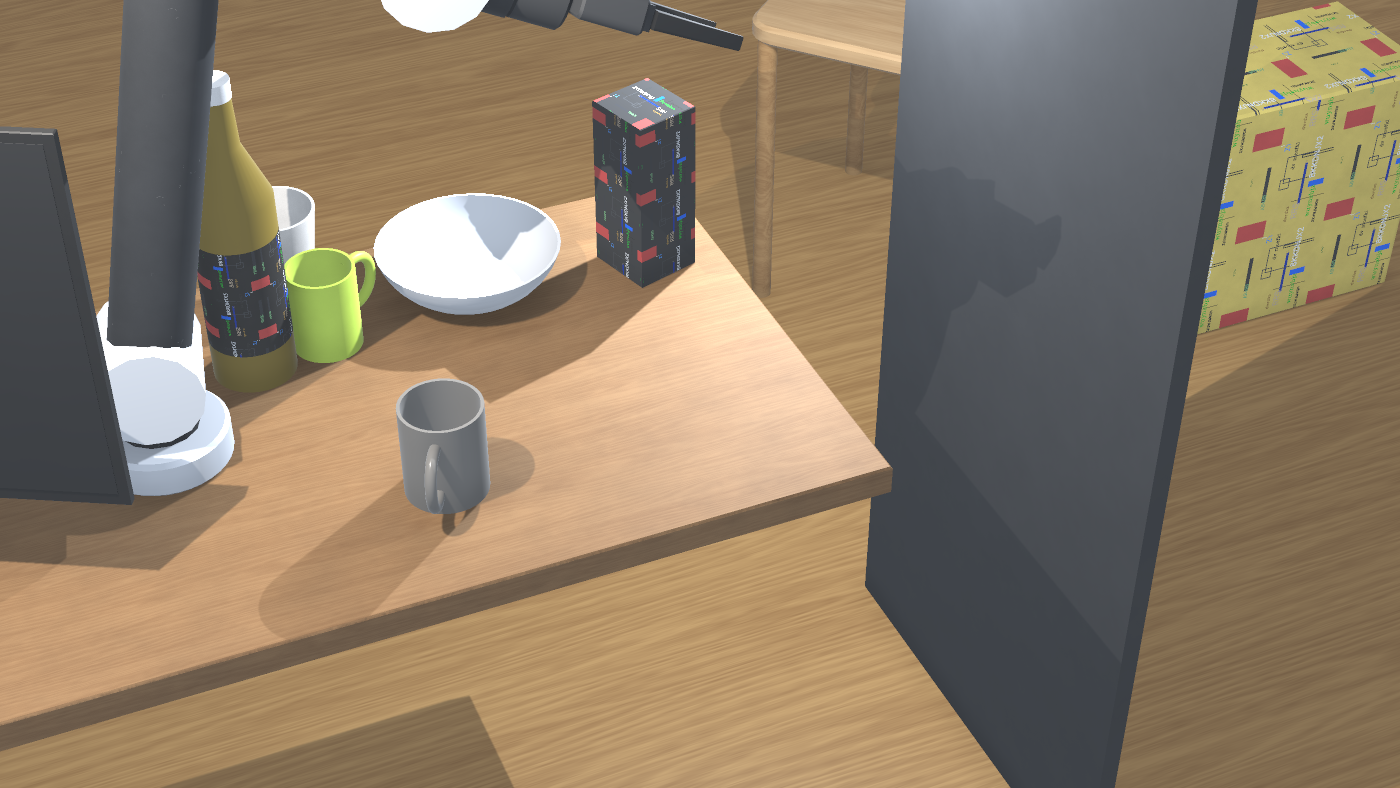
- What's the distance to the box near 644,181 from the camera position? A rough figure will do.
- 2.0 meters
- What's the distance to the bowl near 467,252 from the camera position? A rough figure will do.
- 2.1 meters
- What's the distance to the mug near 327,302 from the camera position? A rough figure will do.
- 1.9 meters
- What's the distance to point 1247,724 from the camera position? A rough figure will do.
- 2.6 meters
